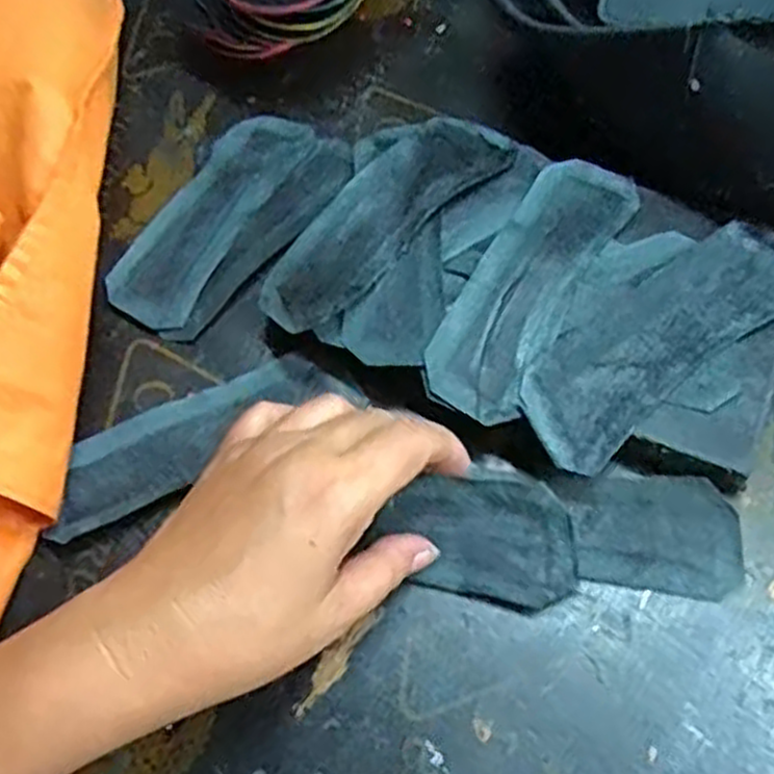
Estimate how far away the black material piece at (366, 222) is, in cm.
39.9
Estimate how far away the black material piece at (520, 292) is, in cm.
37.3
